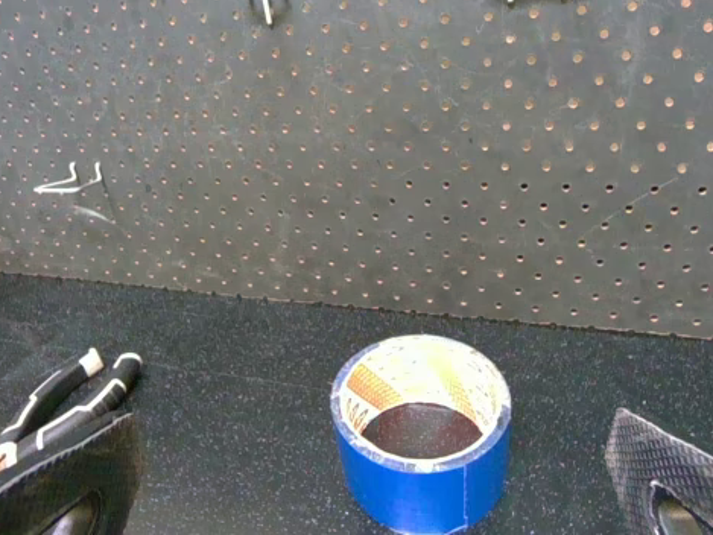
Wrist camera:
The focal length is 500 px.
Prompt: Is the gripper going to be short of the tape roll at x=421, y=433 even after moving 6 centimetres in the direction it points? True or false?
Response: true

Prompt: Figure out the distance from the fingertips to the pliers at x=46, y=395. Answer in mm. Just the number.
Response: 322

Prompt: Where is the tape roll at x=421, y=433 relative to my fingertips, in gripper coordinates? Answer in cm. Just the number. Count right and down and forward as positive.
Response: (2.4, 15.0, 13.7)

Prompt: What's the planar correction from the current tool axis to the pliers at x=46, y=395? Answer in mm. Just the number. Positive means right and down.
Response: (-223, 158)

